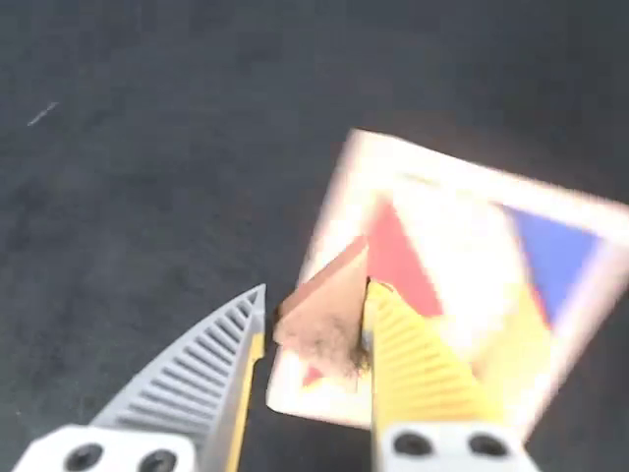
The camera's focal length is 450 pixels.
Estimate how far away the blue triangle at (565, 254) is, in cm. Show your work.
Physical span ≈ 2.7 cm
Opposite edges: (529, 267), (595, 244)
Span in pixels = √((595 - 529)² + (267 - 244)²) = 70 px
Depth = focal length · physical span / span in pixels = 450 · 2.7 / 70 = 17.4 cm
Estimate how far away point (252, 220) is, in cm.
16.8
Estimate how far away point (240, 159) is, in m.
0.161
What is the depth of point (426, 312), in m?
0.183
